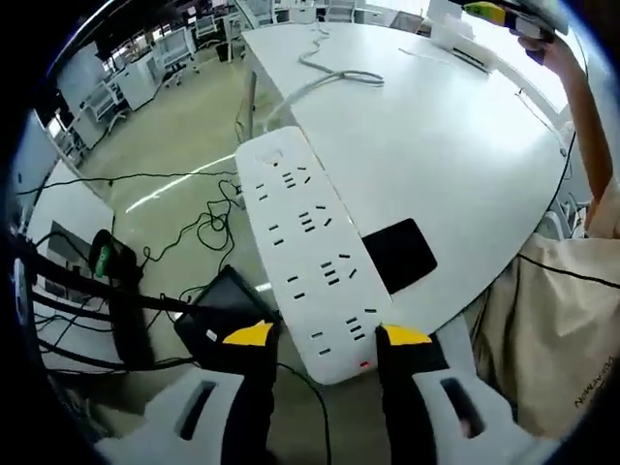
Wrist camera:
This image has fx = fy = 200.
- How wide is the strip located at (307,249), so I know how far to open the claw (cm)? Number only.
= 7.2
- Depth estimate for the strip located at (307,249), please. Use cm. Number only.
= 14.4
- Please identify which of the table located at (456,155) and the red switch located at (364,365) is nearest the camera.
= red switch
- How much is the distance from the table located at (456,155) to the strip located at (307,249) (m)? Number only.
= 0.228
